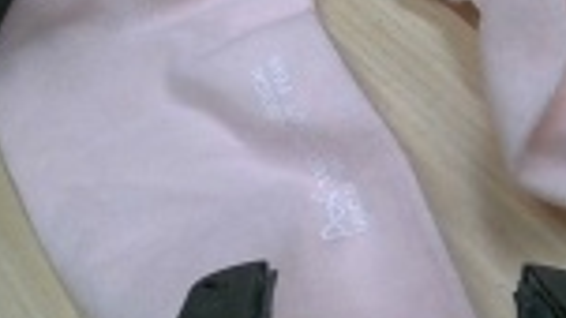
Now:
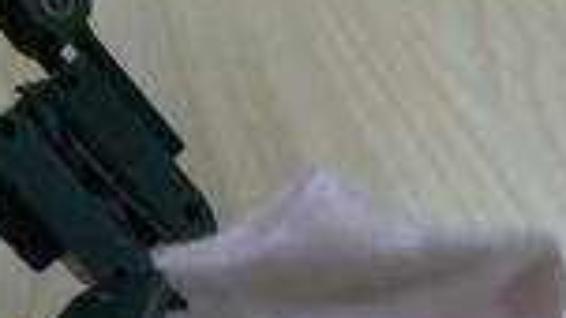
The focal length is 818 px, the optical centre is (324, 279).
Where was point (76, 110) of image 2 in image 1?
moved
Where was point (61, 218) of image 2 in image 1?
moved
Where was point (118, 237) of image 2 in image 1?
moved
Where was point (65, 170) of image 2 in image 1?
moved
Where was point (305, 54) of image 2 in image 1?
out of view
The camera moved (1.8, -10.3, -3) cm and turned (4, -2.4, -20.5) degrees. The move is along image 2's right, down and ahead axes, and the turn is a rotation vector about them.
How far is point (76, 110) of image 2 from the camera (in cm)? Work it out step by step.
Match in image 1: it moved, so can't triangulate
Depth by eye ≈ 12.7 cm
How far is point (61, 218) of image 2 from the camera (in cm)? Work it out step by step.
Match in image 1: it moved, so can't triangulate
Depth by eye ≈ 12.3 cm
